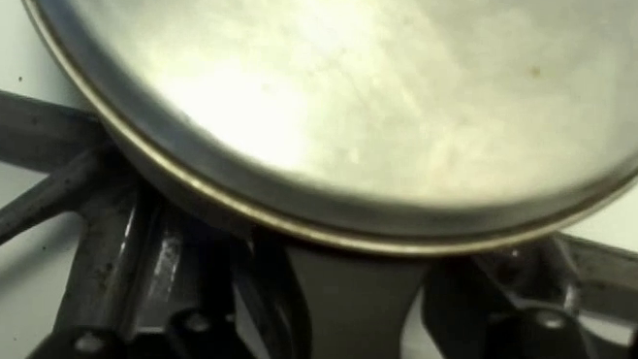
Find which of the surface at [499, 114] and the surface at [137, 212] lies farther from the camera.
the surface at [137, 212]
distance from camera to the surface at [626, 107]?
145 millimeters
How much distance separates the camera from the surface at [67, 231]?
235 millimeters
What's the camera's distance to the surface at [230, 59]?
128 millimeters
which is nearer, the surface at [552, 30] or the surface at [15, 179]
the surface at [552, 30]
